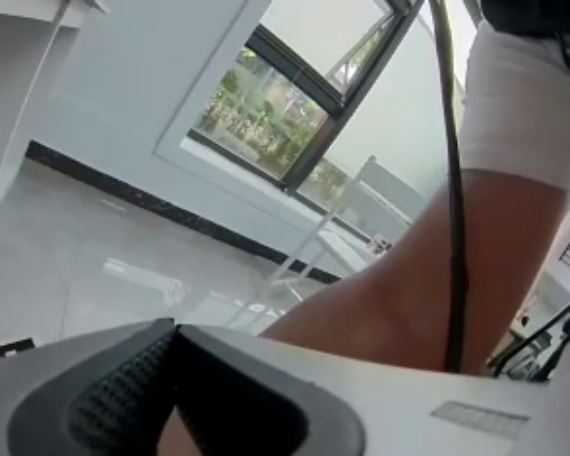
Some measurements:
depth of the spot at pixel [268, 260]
About 2023 mm.

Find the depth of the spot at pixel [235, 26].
About 1089 mm.

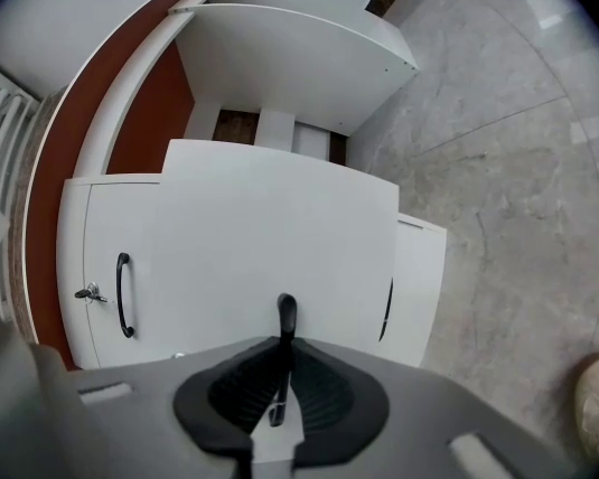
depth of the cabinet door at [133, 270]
About 158 mm.

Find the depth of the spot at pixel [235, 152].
About 103 mm.

